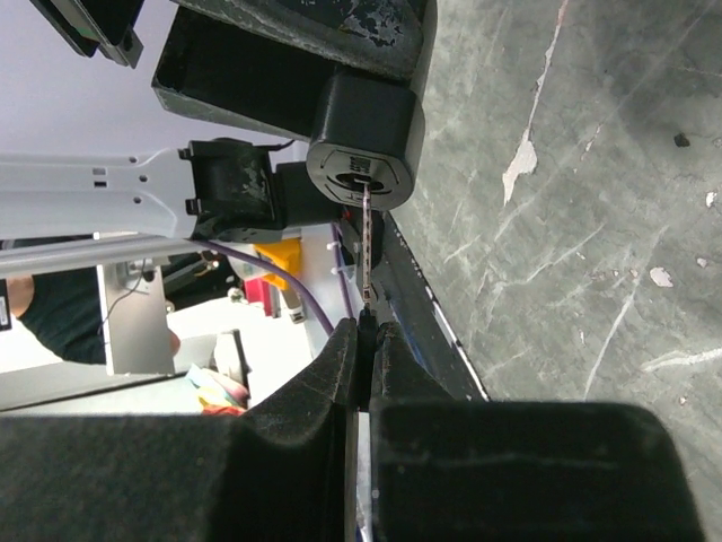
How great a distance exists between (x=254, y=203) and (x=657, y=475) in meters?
0.422

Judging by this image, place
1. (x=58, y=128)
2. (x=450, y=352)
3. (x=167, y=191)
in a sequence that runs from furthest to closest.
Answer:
(x=58, y=128) → (x=167, y=191) → (x=450, y=352)

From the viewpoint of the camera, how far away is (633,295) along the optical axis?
156 millimetres

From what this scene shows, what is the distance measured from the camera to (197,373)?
3266 mm

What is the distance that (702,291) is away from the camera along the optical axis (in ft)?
0.431

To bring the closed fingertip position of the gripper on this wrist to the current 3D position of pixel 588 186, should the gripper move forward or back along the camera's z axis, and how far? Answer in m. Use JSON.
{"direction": "forward", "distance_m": 0.020}

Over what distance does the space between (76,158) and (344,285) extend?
0.928 ft

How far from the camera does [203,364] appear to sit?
351.8 centimetres

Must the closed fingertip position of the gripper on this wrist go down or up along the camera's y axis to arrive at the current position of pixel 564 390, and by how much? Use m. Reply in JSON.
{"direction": "down", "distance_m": 0.032}

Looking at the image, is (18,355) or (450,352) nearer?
(450,352)

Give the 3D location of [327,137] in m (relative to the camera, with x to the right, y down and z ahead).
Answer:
(-0.007, -0.030, 0.109)

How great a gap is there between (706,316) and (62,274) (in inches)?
62.32

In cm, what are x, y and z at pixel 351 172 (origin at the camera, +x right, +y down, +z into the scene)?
(-0.2, -2.5, 12.4)

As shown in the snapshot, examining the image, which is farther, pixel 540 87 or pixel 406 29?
pixel 540 87

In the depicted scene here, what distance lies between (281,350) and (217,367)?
1.539ft

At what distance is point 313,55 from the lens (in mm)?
162

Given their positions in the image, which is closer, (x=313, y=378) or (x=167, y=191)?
(x=313, y=378)

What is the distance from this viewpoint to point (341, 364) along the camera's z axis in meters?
0.103

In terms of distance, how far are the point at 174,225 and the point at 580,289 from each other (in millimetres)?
336

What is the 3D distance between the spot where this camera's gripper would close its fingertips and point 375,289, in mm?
298

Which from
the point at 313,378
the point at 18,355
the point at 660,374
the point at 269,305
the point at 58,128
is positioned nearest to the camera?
the point at 313,378

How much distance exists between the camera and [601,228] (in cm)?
16.6

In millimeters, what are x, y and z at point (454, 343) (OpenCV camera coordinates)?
(59, 46, 304)

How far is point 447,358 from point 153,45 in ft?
1.784

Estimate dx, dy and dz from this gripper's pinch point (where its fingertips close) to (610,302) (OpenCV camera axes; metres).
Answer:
(0.084, -0.007, 0.017)

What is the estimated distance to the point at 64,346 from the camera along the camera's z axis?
1.401 m

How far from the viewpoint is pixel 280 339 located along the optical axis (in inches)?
129.29
